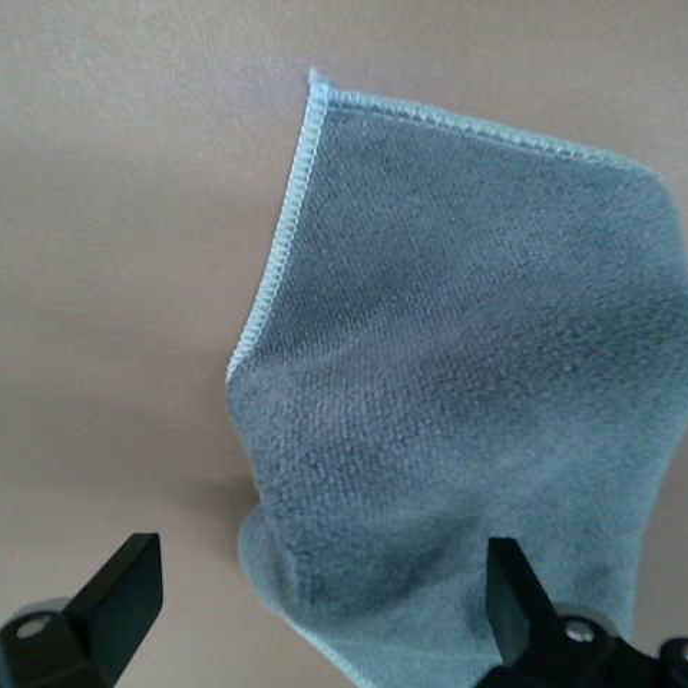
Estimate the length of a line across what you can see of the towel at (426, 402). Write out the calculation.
Actual size ≈ 14.0 cm
Opposite edges: (237, 348), (664, 470)
Size in the image = √((664 − 237)² + (470 − 348)²) = 444 px
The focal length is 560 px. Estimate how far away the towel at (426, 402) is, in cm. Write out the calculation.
Depth = focal length × actual size / size in the image = 560 × 14.0 / 444 = 17.7 cm
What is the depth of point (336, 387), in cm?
16.3
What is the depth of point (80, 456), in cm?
19.5
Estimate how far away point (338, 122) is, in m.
0.16
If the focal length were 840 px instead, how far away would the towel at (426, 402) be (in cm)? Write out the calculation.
Depth = focal length × actual size / size in the image = 840 × 14.0 / 444 = 26.5 cm
